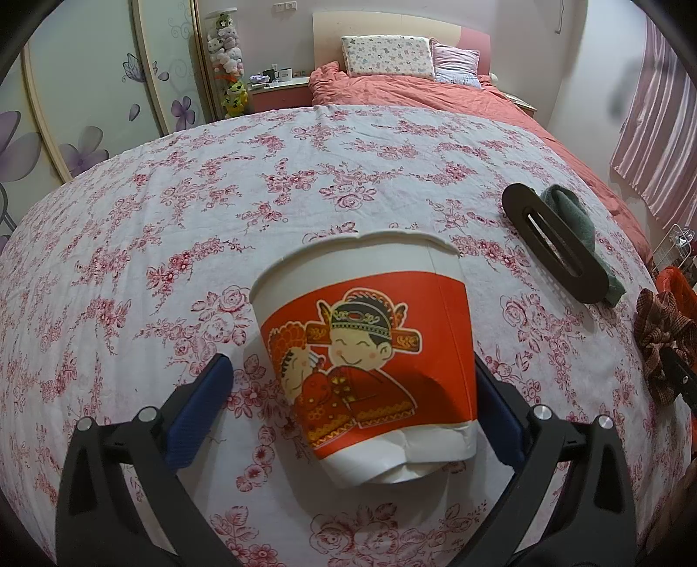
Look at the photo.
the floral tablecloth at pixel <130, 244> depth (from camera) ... 0.16 m
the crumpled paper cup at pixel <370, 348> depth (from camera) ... 0.07 m
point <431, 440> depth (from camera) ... 0.06 m
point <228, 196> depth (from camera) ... 0.19 m
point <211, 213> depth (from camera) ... 0.18 m
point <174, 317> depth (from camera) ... 0.13 m
